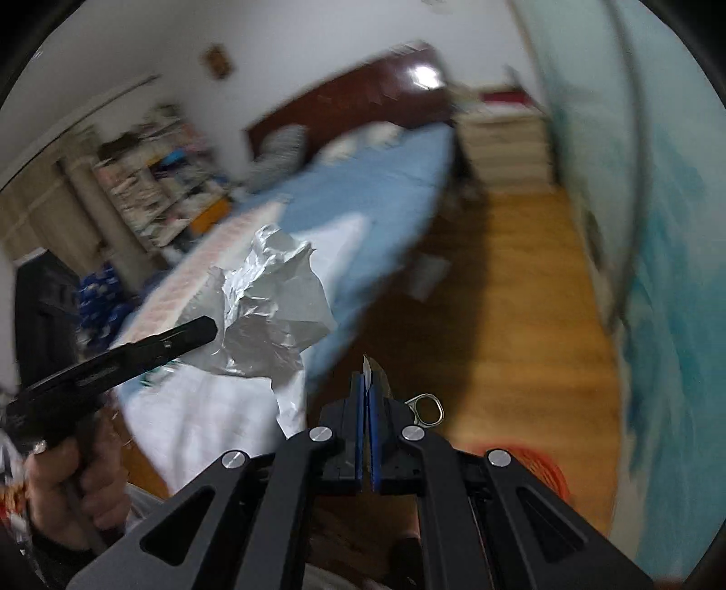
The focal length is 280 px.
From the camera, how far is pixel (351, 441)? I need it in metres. Roughly 0.079 m
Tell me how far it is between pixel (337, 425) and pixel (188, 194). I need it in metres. Roughly 3.011 m
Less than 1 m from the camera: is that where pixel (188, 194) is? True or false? False
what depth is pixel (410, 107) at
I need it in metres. Roughly 1.401 m
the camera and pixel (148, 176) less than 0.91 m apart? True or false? False
